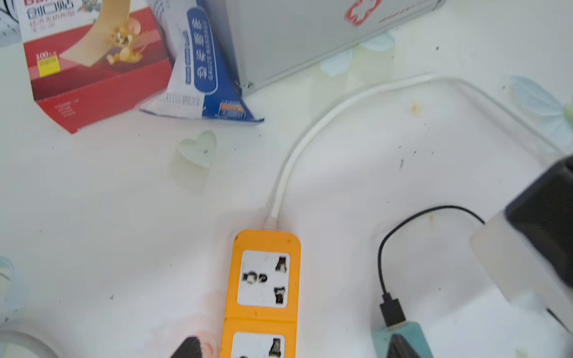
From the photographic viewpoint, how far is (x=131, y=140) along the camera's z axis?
281mm

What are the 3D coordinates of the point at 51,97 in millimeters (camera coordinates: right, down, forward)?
(-178, -58, 242)

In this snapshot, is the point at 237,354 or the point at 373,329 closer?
the point at 237,354

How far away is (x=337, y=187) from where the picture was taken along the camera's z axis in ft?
0.89

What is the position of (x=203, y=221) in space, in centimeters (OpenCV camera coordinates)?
(-6.8, 3.3, 25.9)

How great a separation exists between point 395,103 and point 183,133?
204mm

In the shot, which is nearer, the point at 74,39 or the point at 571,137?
the point at 74,39

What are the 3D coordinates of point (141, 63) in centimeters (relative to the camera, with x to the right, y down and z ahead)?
(-11.6, -8.6, 25.4)

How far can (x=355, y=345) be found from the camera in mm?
231

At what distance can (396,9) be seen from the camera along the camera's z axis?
30.5 cm

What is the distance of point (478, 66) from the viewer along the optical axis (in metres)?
0.32

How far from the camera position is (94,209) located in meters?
0.26

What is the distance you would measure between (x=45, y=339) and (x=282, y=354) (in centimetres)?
17.1

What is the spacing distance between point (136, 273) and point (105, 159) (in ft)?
0.32

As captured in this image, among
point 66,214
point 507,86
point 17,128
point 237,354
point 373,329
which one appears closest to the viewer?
point 237,354

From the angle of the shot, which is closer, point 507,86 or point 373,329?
point 373,329

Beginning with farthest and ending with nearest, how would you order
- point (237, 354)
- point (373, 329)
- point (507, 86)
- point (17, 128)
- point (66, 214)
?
point (507, 86) → point (17, 128) → point (66, 214) → point (373, 329) → point (237, 354)

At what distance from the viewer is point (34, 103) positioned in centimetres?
29.0

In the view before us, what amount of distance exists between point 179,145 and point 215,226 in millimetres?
78

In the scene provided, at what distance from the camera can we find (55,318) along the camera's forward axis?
9.14 inches

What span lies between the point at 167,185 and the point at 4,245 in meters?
0.13

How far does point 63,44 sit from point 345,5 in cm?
23.3

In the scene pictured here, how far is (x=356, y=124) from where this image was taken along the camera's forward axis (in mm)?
294
